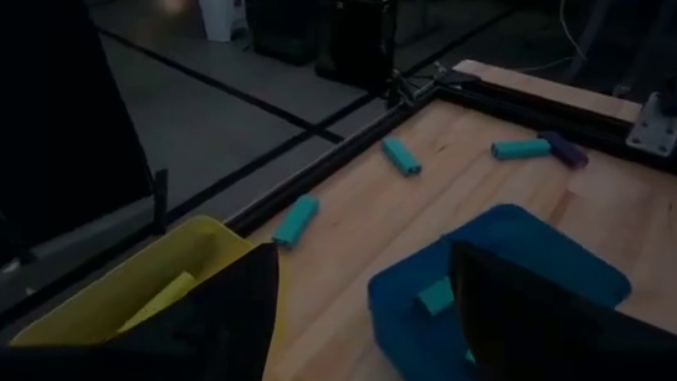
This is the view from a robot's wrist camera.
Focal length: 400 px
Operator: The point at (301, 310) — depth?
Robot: 38.3 centimeters
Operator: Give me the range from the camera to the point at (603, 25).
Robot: 256.6 centimeters
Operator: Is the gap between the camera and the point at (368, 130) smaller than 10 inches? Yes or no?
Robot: no
